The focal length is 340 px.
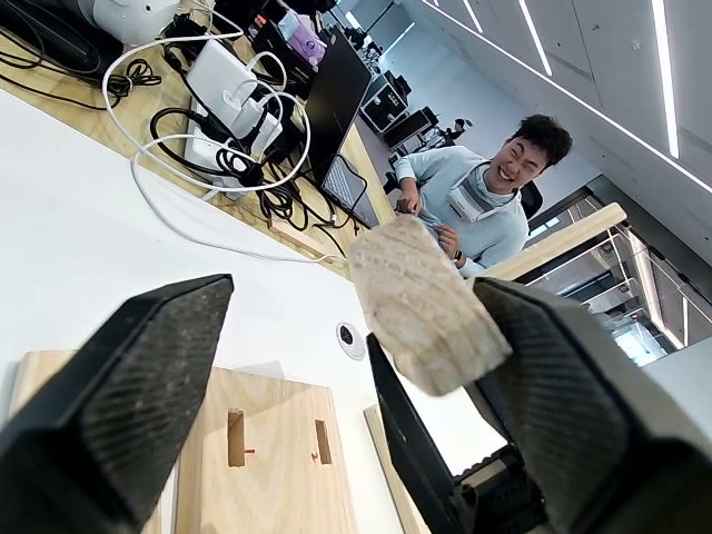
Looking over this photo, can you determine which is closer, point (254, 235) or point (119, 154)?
point (119, 154)

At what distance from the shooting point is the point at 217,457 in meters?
0.228

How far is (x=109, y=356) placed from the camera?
0.178ft

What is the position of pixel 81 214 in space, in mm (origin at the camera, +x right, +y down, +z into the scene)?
(-230, -52, 286)

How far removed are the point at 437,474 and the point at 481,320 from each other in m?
0.071

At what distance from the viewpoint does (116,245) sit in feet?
0.964

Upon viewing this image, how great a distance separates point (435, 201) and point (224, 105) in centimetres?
107.9

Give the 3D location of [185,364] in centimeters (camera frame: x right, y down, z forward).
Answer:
(-3.7, 1.9, 7.4)

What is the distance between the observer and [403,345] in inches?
3.46

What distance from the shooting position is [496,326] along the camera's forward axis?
83mm

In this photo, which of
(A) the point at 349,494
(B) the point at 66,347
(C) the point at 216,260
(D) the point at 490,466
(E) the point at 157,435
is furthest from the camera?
(C) the point at 216,260

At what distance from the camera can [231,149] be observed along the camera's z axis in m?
0.436

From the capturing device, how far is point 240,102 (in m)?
0.477

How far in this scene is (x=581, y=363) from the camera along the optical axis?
0.055 meters

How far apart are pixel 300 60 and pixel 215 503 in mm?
1114

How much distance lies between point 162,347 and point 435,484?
104 mm

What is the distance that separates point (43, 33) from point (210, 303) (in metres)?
0.478

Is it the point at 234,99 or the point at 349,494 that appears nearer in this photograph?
the point at 349,494

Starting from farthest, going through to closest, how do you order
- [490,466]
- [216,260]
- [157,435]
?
[216,260]
[490,466]
[157,435]

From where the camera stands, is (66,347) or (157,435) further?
(66,347)

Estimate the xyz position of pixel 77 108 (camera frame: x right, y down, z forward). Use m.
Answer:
(-0.293, -0.178, 0.355)

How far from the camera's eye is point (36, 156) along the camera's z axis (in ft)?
0.925
